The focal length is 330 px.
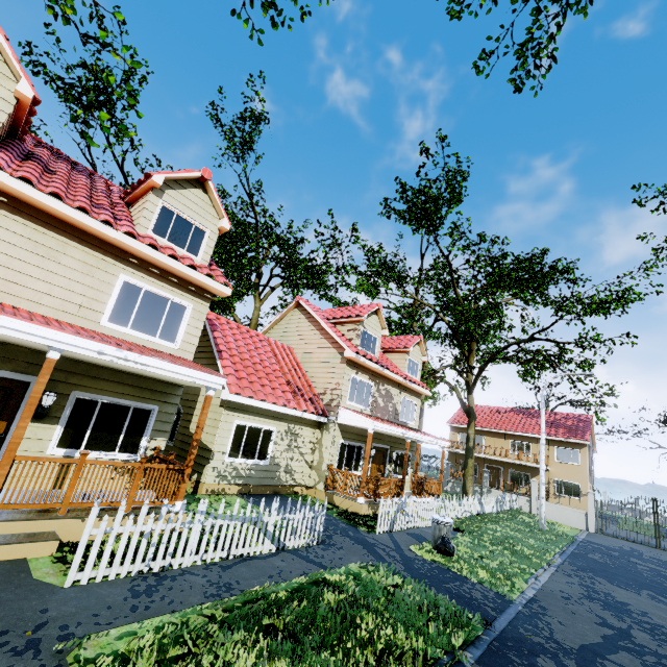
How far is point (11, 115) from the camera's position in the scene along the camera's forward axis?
7352mm

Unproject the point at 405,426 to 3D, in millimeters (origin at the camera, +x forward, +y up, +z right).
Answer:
(17781, -4973, 3862)

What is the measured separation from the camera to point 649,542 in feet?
74.2

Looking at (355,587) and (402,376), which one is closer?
(355,587)

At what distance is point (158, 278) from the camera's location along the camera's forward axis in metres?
9.18

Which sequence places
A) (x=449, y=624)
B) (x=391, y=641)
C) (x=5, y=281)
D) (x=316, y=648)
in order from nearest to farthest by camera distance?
(x=316, y=648)
(x=391, y=641)
(x=449, y=624)
(x=5, y=281)

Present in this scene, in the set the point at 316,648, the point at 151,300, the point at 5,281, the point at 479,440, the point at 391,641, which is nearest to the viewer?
the point at 316,648

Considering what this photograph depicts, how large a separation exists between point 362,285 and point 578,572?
36224 millimetres

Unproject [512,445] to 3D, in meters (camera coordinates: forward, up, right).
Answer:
(35.28, -11.85, 18.91)

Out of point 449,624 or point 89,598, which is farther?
point 449,624

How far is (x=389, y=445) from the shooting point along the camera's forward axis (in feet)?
58.6

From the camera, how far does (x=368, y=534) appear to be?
1046 cm

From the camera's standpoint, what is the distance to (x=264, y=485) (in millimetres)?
12672

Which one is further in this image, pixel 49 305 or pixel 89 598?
pixel 49 305

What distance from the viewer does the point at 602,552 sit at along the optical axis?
15.6 metres

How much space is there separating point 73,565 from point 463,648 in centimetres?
613

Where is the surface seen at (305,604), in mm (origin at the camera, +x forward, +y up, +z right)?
(5223, -4252, -433)

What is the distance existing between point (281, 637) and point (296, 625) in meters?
0.26

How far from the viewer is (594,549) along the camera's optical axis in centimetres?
1595

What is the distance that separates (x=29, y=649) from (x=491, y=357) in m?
25.5

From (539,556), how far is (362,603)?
10.0 m

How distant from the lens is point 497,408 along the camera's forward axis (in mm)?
41719

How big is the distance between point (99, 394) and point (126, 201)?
5927 mm
